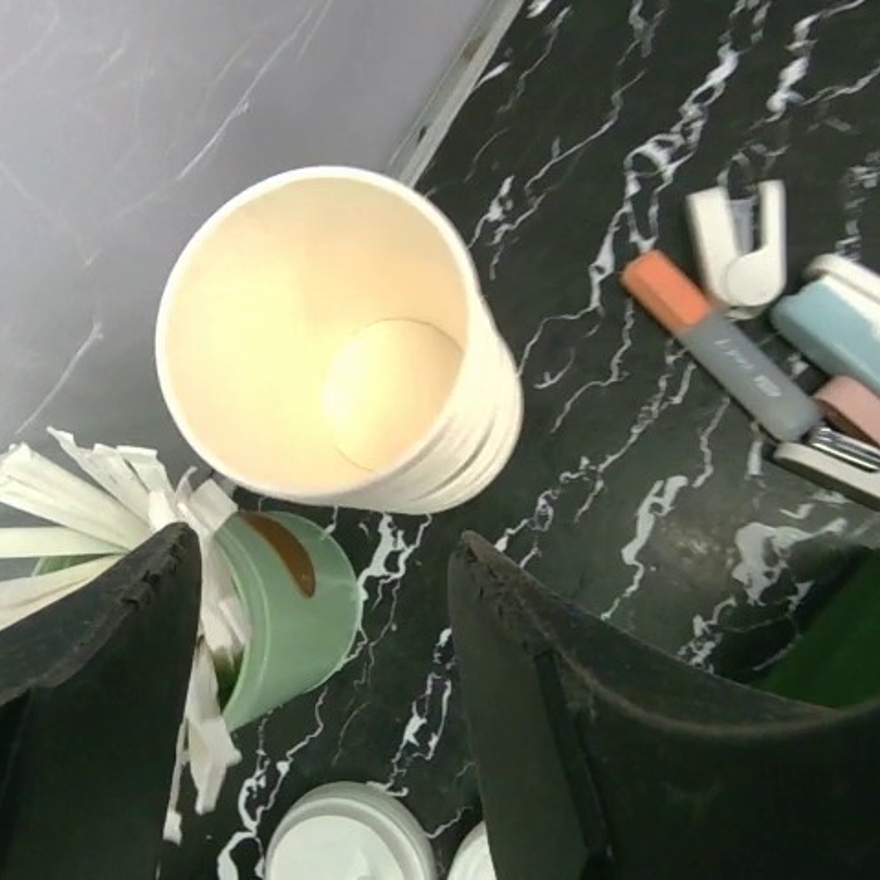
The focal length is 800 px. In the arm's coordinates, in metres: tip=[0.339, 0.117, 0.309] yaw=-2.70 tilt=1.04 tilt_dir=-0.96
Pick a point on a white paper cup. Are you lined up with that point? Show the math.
White paper cup: at (340, 384)
Spot straight below the gripper: (481, 553)
Error right in the image ~ -0.033 m
Error up in the image ~ 0.061 m
Image right, in the arm's axes = (cos(yaw), sin(yaw)) = (cos(-2.70), sin(-2.70)) = (-0.904, -0.427)
Image up, in the arm's axes = (-sin(yaw), cos(yaw)) = (0.427, -0.904)
Move = error right * image right + error up * image up = -0.033 * (-0.904, -0.427) + 0.061 * (0.427, -0.904) = (0.056, -0.041) m
Goal = tip + move = (0.339, 0.117) + (0.056, -0.041) = (0.395, 0.076) m
Distance to move = sqrt(0.056**2 + (-0.041)**2) = 0.069 m
Lined up (within 0.02 m)? 0.069 >= 0.02, so no
